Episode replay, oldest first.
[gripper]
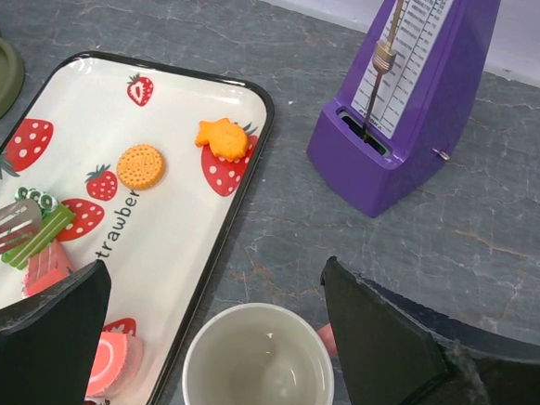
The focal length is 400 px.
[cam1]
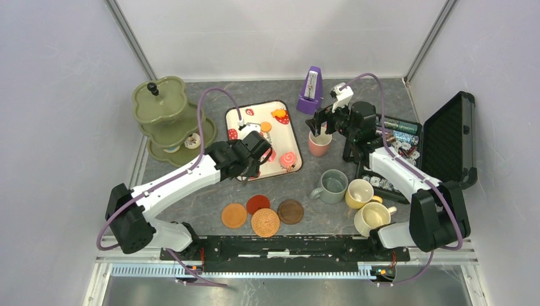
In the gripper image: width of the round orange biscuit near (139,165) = 51 mm.
